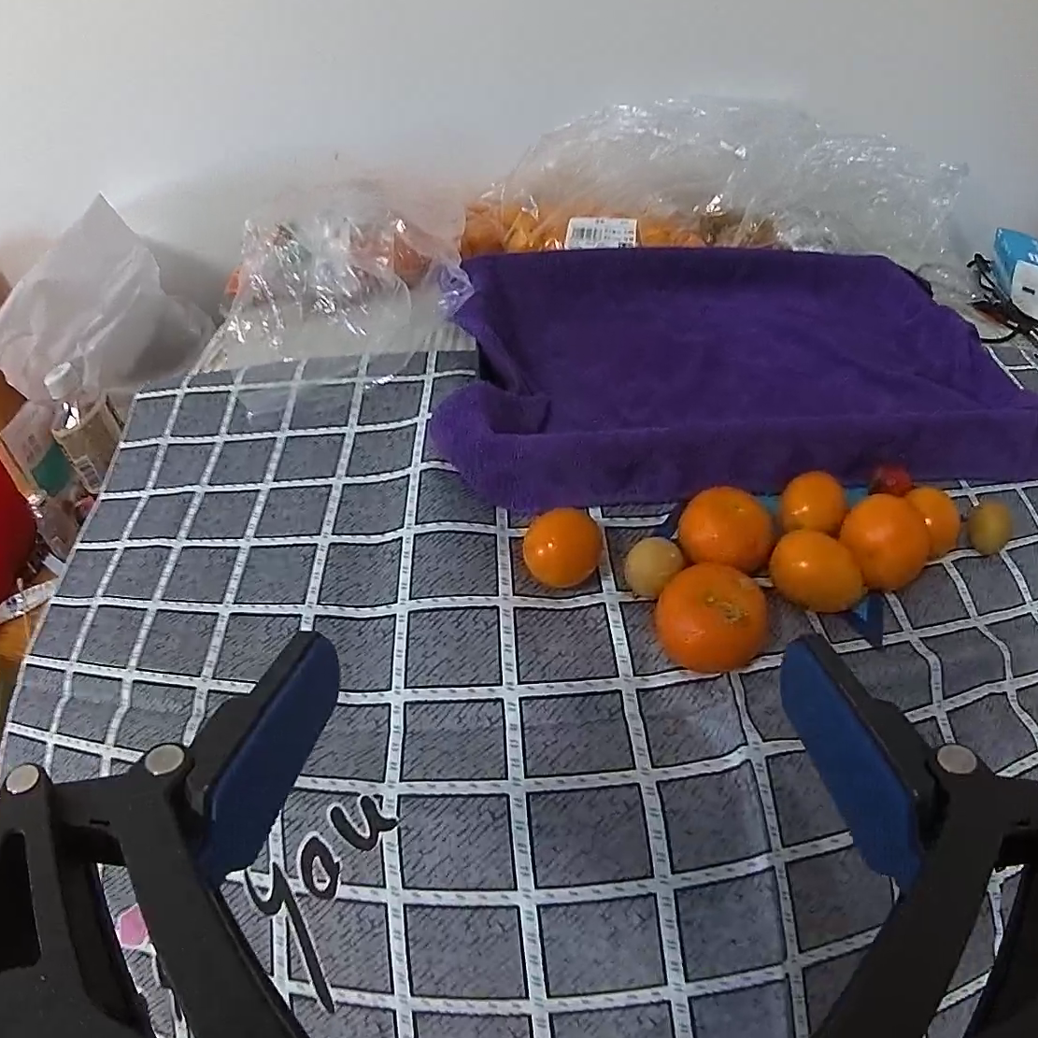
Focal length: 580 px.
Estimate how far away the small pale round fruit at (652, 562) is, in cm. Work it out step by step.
Actual span ~ 2.4 cm
Edge pixels: (630, 588), (671, 541)
Apparent span = sqrt((671 - 630)**2 + (588 - 541)**2) = 62 px
Depth = focal length * actual span / apparent span = 580 * 2.4 / 62 = 22.5 cm
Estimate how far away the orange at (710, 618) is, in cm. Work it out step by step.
Actual span ~ 3.9 cm
Edge pixels: (710, 563), (710, 673)
Apparent span = 673 - 563 = 110 px
Depth = focal length * actual span / apparent span = 580 * 3.9 / 110 = 20.6 cm
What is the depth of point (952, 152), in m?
0.45
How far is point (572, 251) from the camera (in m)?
0.38
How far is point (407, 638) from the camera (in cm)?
21.3
